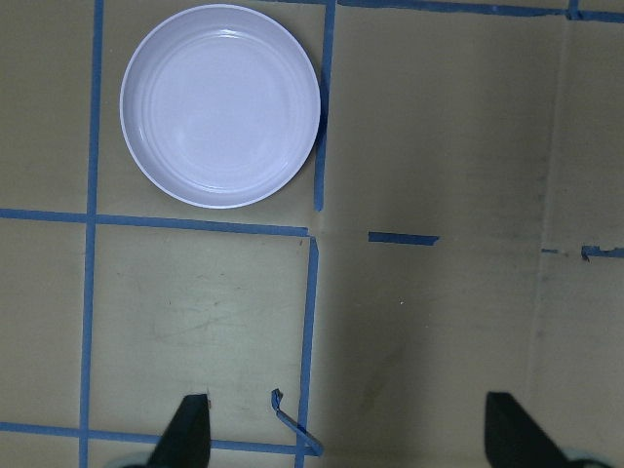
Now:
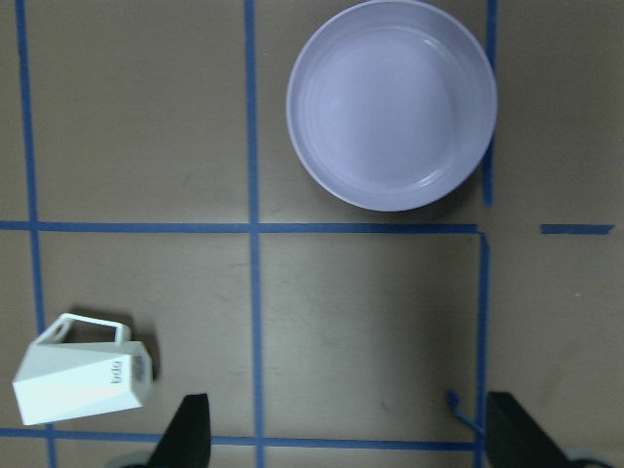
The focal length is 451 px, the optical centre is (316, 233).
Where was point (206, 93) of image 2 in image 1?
[51, 83]
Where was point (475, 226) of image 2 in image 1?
[306, 230]
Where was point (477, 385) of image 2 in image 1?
[300, 387]
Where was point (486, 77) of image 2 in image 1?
[312, 86]
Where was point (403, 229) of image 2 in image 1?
[236, 228]
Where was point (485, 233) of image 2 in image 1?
[315, 237]
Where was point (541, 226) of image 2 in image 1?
[369, 234]
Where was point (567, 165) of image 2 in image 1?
[394, 176]
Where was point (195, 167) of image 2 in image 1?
[36, 154]
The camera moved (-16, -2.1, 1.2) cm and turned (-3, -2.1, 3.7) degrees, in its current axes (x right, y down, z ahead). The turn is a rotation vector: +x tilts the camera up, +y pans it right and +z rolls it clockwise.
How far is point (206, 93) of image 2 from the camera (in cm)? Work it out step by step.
In image 1: (51, 83)
Lens distortion: small
With the camera's turn undone = (51, 83) rotated by (3, 2.1, -3.7) degrees = (59, 77)
Parallax in x = 59 − 206 = -147 px
Pixels from centre = 59 − 316 = -257 px
Depth = (focal length × move right − pixels from centre × move ahead) ÷ parallax = (451 × (-16) − (-257) × 1.2) ÷ (-147) = (-7216 − (-308.4)) ÷ (-147) = -6907.6 ÷ (-147) = 47.0 cm
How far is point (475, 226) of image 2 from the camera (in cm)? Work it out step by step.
In image 1: (306, 230)
Lens distortion: small
With the camera's turn undone = (306, 230) rotated by (3, 2.1, -3.7) degrees = (322, 206)
Parallax in x = 322 − 475 = -153 px
Pixels from centre = 322 − 316 = 6 px
Depth = (focal length × move right − pixels from centre × move ahead) ÷ parallax = (451 × (-16) − 6 × 1.2) ÷ (-153) = (-7216 − 7.2) ÷ (-153) = -7223.2 ÷ (-153) = 47.2 cm
